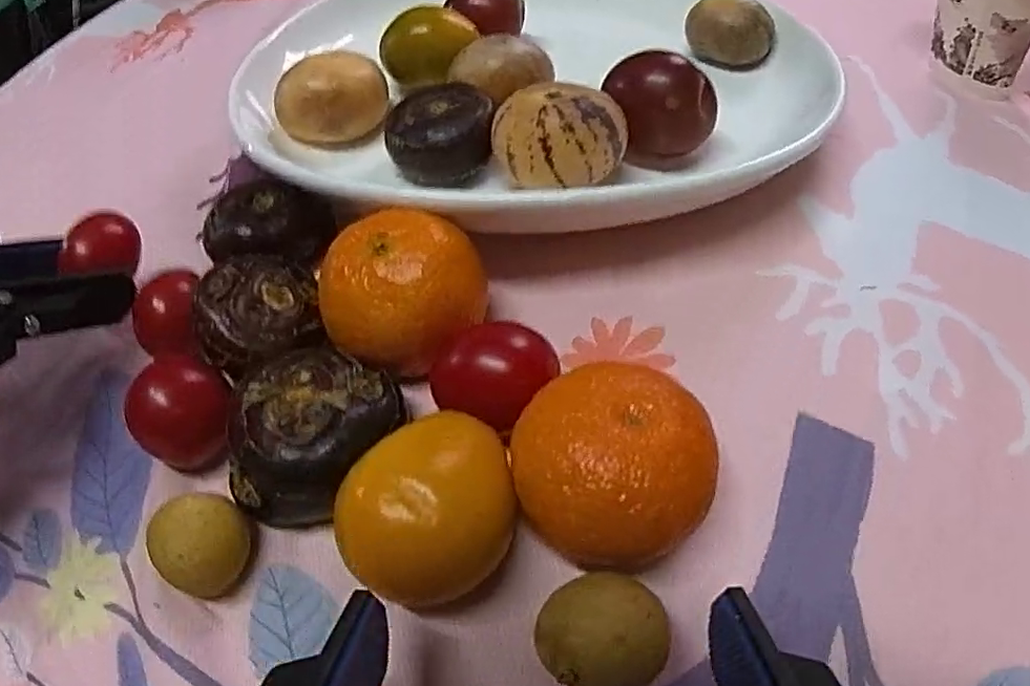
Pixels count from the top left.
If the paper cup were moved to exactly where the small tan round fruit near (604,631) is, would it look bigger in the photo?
Yes.
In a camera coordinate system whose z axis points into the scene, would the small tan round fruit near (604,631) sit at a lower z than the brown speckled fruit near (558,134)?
Yes.
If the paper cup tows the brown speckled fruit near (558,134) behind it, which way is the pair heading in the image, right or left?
Right.
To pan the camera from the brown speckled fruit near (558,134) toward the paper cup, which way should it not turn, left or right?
Left.
